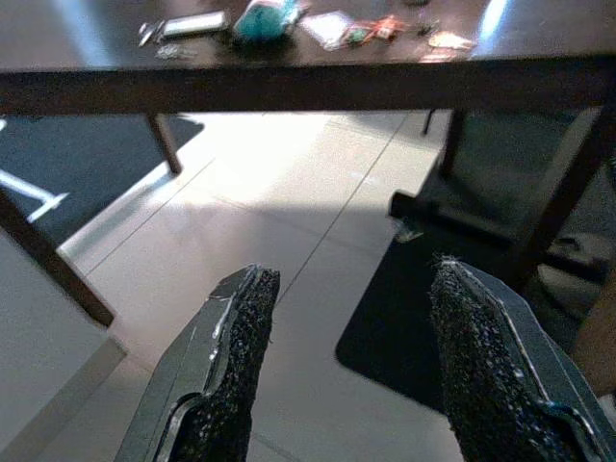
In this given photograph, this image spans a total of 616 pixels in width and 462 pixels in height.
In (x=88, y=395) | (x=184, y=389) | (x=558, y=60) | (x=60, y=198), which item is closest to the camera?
(x=184, y=389)

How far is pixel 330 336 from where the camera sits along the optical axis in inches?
36.39

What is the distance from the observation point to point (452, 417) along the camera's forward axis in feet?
0.288

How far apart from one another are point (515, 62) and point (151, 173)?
119.2 centimetres

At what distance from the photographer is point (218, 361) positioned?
0.072 m

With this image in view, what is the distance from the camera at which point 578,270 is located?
34.17 inches

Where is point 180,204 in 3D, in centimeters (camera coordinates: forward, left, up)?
(123.0, 41.3, 7.6)

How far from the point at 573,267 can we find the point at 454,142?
0.476m

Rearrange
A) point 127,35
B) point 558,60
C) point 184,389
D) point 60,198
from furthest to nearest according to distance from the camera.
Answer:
point 60,198, point 127,35, point 558,60, point 184,389

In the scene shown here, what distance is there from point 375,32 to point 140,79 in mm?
284

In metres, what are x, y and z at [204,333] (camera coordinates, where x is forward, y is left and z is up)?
(0.077, 0.021, -0.021)

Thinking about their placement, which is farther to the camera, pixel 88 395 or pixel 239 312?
pixel 88 395

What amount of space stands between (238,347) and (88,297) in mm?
975

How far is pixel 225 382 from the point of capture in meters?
0.069

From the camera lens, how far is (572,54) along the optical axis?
405mm

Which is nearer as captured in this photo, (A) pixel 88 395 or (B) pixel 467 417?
(B) pixel 467 417

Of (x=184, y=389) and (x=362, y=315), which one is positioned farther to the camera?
(x=362, y=315)

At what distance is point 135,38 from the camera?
1.677 ft

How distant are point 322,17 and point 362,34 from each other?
78 millimetres

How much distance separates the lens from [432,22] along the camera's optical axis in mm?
478

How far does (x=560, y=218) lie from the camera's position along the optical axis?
2.002 ft

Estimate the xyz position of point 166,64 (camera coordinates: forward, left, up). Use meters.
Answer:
(0.453, 0.169, 0.190)

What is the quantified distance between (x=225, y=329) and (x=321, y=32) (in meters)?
0.479
